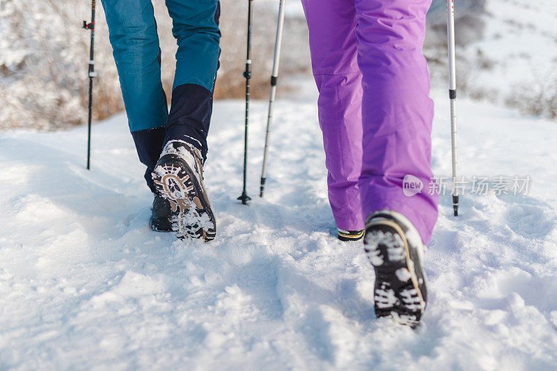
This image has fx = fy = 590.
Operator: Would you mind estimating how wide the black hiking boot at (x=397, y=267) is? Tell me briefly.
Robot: Around 0.09 m across.
